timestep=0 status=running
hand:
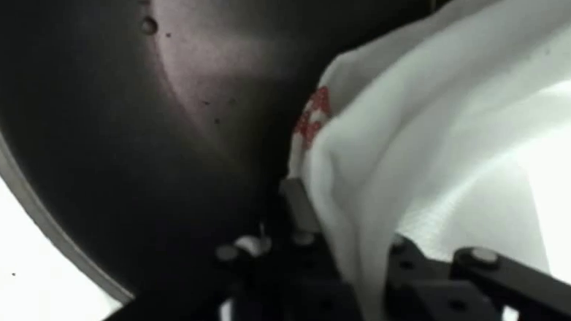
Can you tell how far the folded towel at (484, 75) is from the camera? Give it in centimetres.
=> The camera is 15.0 cm from the folded towel at (484, 75).
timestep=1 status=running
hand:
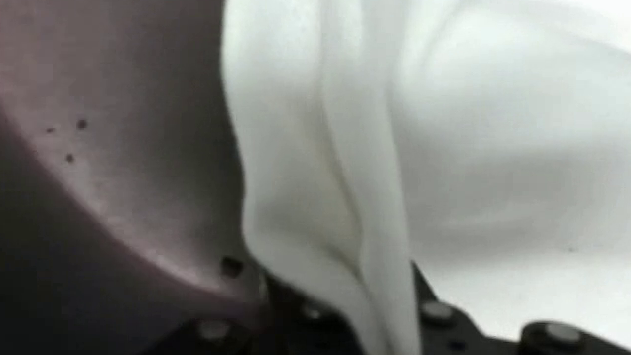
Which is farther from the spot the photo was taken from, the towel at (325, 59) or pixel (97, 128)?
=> Looks like pixel (97, 128).
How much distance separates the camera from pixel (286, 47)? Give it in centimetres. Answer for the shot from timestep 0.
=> Roughly 18.1 cm.
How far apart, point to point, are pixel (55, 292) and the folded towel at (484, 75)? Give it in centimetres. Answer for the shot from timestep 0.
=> About 24.1 cm, straight-line.
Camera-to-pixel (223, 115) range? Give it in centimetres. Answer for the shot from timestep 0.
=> I'd estimate 19.9 cm.
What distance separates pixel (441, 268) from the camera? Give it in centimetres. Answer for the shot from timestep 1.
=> 19.9 cm, roughly.
